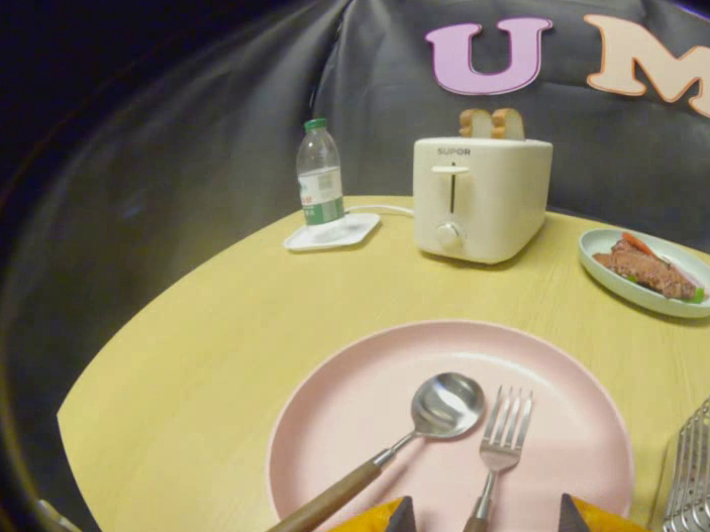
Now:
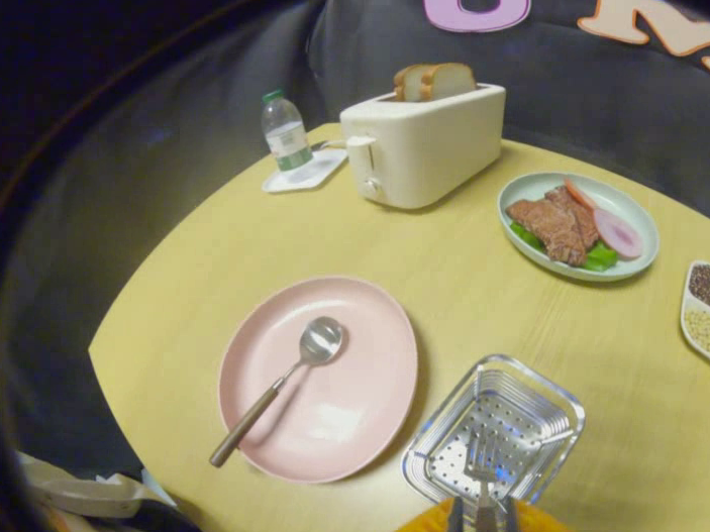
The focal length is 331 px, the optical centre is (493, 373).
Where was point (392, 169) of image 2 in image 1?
[480, 207]
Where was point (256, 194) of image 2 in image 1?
[274, 254]
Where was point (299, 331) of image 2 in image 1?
[406, 392]
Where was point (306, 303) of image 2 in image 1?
[400, 358]
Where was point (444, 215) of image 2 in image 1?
[524, 271]
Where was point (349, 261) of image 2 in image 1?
[436, 315]
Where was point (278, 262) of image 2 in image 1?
[329, 319]
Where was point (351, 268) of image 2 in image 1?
[443, 321]
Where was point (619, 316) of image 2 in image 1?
out of view
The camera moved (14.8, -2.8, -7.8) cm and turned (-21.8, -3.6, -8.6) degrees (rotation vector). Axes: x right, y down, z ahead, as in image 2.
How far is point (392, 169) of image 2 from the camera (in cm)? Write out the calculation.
Match in image 1: (480, 207)
Lens distortion: too large to triangulate
Depth ≈ 28.4 cm
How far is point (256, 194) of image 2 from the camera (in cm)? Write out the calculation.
Match in image 1: (274, 254)
Lens distortion: too large to triangulate
Depth ≈ 38.2 cm
